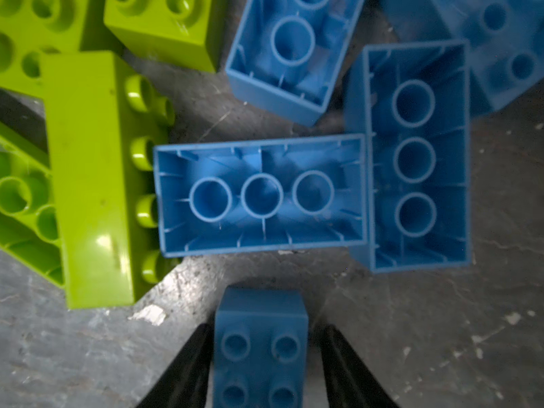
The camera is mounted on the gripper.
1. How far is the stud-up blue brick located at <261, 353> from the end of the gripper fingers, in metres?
0.019 m
